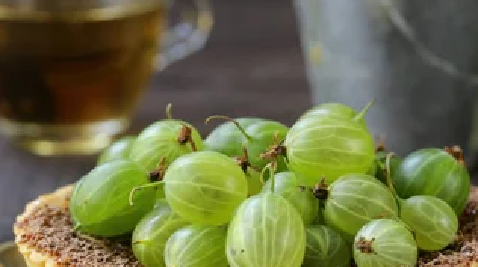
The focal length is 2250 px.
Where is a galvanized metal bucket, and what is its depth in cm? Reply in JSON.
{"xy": [410, 39], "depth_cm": 73.1}
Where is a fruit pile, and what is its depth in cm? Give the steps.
Pixel: (273, 199)
Edges: (70, 199), (466, 199)
Size in pixels = 466 - 70 = 396 px
Real size: about 10.0 cm
Distance = focal length * real size / size in pixels = 2250 * 10.0 / 396 = 56.8 cm
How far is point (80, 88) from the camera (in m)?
0.771
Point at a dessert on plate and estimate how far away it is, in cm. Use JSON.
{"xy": [274, 254], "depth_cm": 54.4}
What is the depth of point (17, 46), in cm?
75.9
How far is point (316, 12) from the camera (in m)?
0.749
